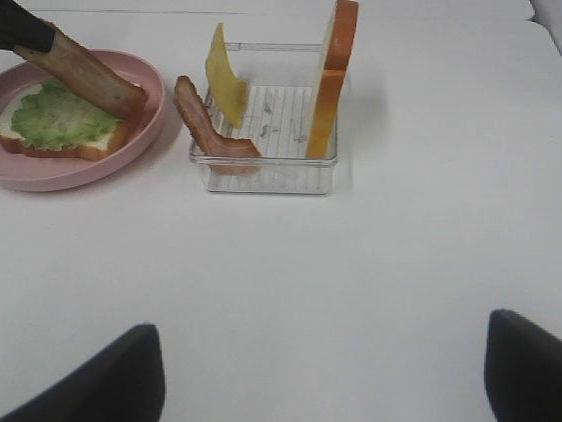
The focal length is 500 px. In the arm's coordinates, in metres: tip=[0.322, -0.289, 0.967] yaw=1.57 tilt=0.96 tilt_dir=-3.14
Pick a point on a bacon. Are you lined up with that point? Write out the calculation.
Bacon: at (69, 62)
Spot straight below the gripper: below the picture
Offset right in the picture: about -0.217 m
Offset up in the picture: about 0.336 m
Picture right, in the arm's axes = (cos(yaw), sin(yaw)) = (cos(1.57), sin(1.57)) = (0.001, 1.000)
Picture up, in the arm's axes = (-sin(yaw), cos(yaw)) = (-1.000, 0.001)
Move = offset right * picture right + offset up * picture up = -0.217 * (0.001, 1.000) + 0.336 * (-1.000, 0.001) = (-0.336, -0.217) m
Goal = tip + move = (0.322, -0.289) + (-0.336, -0.217) = (-0.014, -0.506) m
Distance to move = sqrt((-0.336)^2 + (-0.217)^2) = 0.400 m
Lined up (within 0.02 m)? 0.400 >= 0.02, so no
